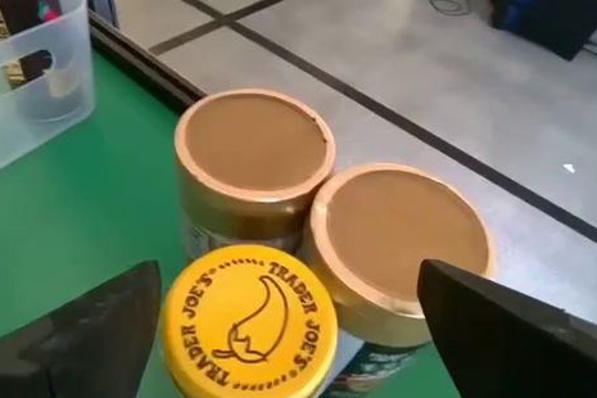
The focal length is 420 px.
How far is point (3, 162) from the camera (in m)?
0.273
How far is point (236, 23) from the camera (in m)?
1.992
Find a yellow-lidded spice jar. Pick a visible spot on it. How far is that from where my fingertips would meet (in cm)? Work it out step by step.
Where the fingertips would meet: at (291, 278), depth ≈ 10.9 cm
Yellow-lidded spice jar: at (247, 325), depth ≈ 11.2 cm
Ahead = object depth - fingertip depth = 11.2 - 10.9 = 0.3 cm
Right of the fingertips ≈ -1.2 cm
Down from the fingertips ≈ 1.3 cm
Straight-line distance = √(ahead² + right² + down²) = √(0.3² + (-1.2)² + 1.3²) = 1.8 cm
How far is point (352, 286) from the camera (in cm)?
11.7
